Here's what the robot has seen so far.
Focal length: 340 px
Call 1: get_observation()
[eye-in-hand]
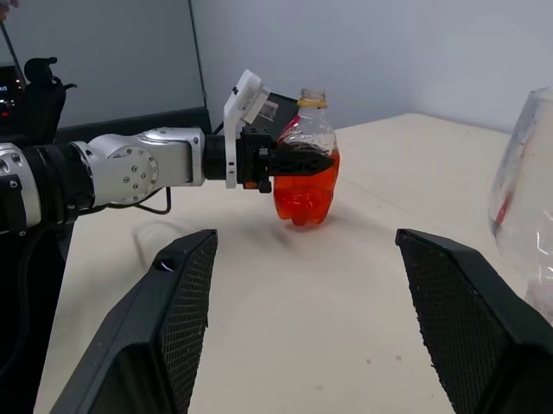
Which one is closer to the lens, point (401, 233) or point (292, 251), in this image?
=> point (401, 233)
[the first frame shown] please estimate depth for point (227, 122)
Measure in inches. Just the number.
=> 13.4
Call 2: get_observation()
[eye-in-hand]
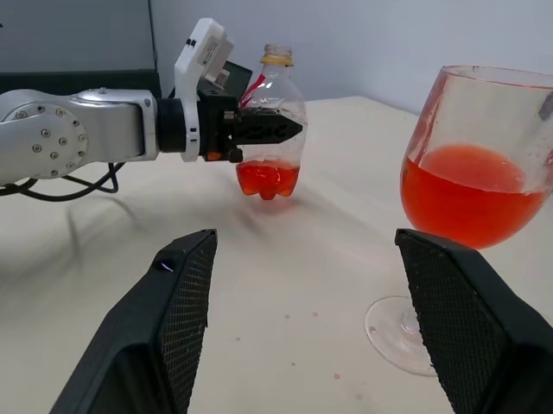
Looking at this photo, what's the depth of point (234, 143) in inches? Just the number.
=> 12.7
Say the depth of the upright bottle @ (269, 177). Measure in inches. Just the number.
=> 14.7
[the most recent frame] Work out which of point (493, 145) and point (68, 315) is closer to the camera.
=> point (493, 145)
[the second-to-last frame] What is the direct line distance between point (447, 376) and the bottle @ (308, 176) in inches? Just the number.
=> 11.9
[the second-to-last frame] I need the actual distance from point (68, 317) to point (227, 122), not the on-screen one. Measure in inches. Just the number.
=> 9.1
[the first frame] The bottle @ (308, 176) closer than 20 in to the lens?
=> yes
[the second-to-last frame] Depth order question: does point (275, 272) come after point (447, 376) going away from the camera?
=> yes
